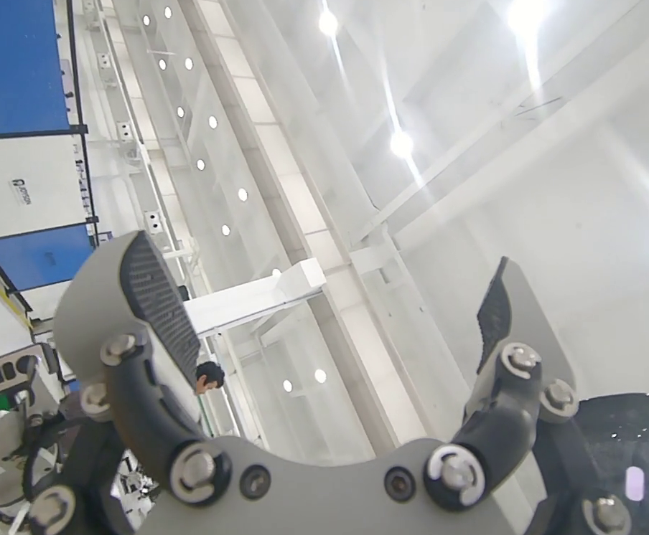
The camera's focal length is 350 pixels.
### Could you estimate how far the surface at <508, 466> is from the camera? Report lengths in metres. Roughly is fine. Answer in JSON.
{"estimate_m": 0.07}

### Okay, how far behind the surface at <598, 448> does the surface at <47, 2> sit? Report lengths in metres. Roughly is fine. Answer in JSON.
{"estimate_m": 1.27}

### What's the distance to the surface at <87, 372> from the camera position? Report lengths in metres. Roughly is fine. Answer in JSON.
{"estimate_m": 0.08}

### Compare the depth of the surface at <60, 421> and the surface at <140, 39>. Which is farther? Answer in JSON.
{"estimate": "surface at <140, 39>"}

